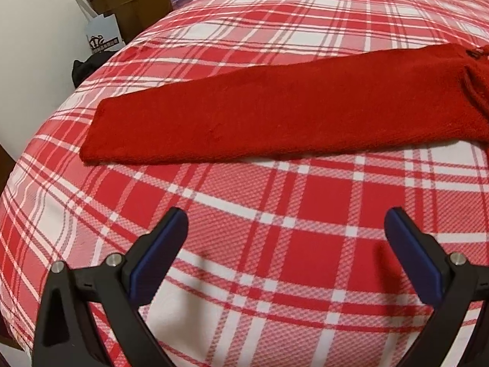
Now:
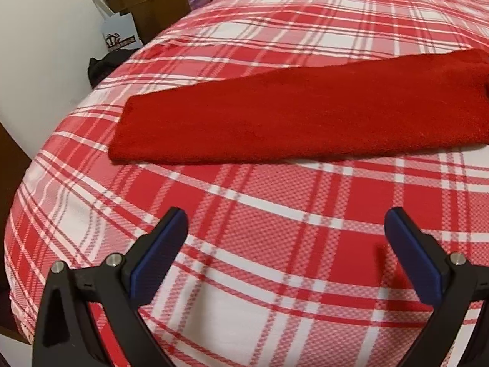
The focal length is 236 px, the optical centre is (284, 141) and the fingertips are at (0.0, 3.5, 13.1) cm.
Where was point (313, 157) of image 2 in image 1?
[269, 156]
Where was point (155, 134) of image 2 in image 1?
[123, 136]
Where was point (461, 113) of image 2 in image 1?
[431, 108]
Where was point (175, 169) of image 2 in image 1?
[139, 169]
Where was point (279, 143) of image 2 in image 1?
[237, 142]
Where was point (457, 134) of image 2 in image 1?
[426, 129]
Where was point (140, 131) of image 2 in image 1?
[110, 133]
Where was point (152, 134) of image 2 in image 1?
[120, 136]
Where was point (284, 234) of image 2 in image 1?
[236, 232]
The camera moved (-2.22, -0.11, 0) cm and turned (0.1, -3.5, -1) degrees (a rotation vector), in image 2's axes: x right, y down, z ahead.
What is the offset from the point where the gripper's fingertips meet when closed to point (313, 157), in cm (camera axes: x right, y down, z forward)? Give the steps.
In image 1: (269, 156)
Lens distortion: small
With the camera's turn undone = (269, 156) rotated by (-0.1, 3.5, 1) degrees = (283, 156)
Disparity in x = 283 - 313 = -30 px
Pixels from centre = 283 - 284 = -1 px
Depth = (focal length · move right - pixels from centre · move ahead) / disparity = (236 · (-2.22) - (-1) · 0) / (-30) = (-523.92 - 0) / (-30) = -523.92 / (-30) = 17.5 cm
Right of the camera = (x - centre x) · depth / focal length = (313 - 284) · 17.5 / 236 = 2.2 cm
Down from the camera = (y - centre y) · depth / focal length = (157 - 141) · 17.5 / 236 = 1.2 cm
From the fingertips = (right, down, depth) - fingertips = (2.2, 1.2, 17.5) - (0.0, 3.5, 13.1) = (2.2, -2.3, 4.4) cm
Would the fingertips close on that exact spot? no
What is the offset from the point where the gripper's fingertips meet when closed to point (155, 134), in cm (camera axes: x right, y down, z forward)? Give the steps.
In image 1: (123, 136)
Lens distortion: too large to triangulate
Depth ≈ 19.5 cm
Right of the camera ≈ -11.9 cm
Down from the camera ≈ -0.6 cm
From the fingertips = (right, down, depth) - fingertips = (-11.9, -0.6, 19.5) - (0.0, 3.5, 13.1) = (-11.9, -4.1, 6.4) cm
Would the fingertips close on that exact spot? no
